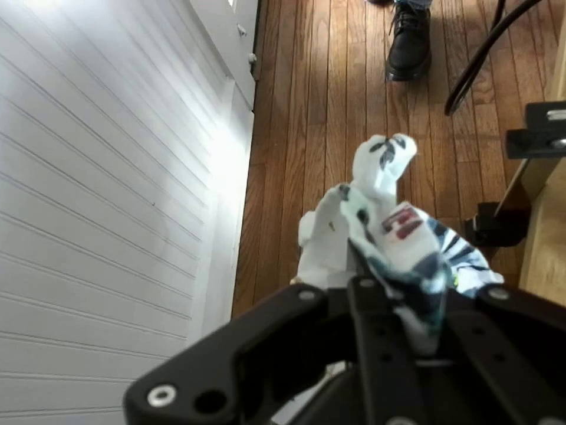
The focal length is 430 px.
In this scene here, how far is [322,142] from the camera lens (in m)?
1.25

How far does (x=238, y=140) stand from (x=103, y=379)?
2.414ft

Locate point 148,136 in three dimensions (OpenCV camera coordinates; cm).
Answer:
(-24.8, -14.2, 81.0)

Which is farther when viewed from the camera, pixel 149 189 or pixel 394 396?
pixel 149 189

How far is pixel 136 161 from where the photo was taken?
0.77 metres

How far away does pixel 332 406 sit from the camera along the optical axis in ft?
0.27

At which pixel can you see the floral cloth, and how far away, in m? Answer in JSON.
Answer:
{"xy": [387, 228], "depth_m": 0.138}

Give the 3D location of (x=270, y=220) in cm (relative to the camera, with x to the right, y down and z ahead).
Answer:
(-3.3, 2.2, 120.6)

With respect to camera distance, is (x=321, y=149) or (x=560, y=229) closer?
(x=560, y=229)

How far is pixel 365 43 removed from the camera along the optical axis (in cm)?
133.6

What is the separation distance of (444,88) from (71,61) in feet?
3.13

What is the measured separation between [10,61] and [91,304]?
34.4cm

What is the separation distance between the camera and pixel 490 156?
109.4cm

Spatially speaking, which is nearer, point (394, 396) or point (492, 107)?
point (394, 396)

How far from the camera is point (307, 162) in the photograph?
1.25 meters

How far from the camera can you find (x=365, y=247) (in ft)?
0.44

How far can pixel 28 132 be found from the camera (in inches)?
21.84

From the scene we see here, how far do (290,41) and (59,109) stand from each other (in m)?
0.99
